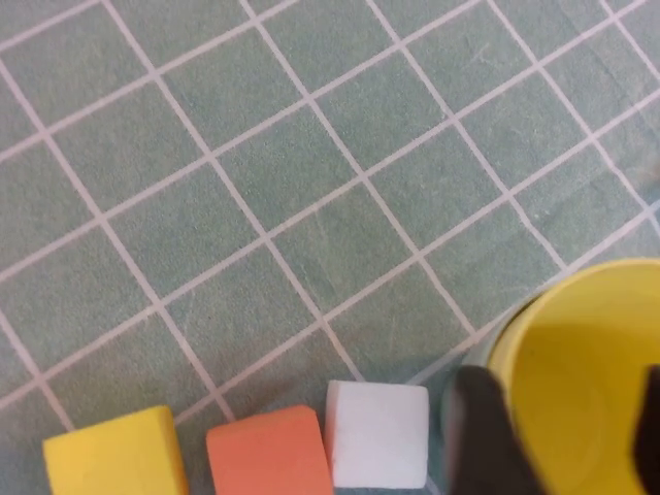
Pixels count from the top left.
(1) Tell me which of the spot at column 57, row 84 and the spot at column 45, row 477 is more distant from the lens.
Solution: the spot at column 57, row 84
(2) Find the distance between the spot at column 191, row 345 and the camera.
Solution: about 0.245 m
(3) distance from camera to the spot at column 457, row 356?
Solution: about 0.260 m
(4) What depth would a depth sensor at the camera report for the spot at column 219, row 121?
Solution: about 0.270 m
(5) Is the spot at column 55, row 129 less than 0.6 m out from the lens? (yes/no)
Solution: yes
